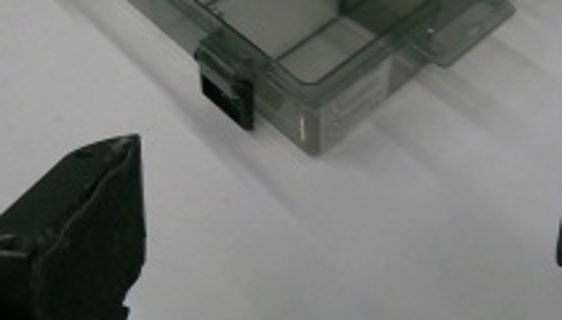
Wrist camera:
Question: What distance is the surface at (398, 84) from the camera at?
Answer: Relative to the camera, the surface at (398, 84) sits at a depth of 21.9 cm.

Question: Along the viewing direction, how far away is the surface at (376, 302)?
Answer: The camera sees the surface at (376, 302) at a depth of 18.0 cm.

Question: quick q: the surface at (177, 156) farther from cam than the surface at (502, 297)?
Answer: Yes

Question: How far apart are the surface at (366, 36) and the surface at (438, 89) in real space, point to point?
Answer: distance from the surface at (366, 36) to the surface at (438, 89) is roughly 4.0 cm

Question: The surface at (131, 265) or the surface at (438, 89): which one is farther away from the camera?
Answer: Given the surface at (131, 265) and the surface at (438, 89), the farther one from the lens is the surface at (438, 89).

